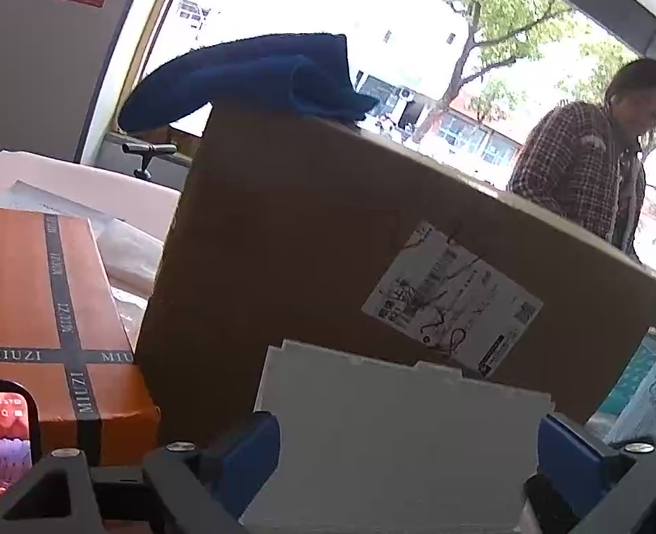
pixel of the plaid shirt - (581, 166)
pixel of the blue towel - (257, 82)
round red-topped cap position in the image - Not visible.
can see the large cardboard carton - Yes.
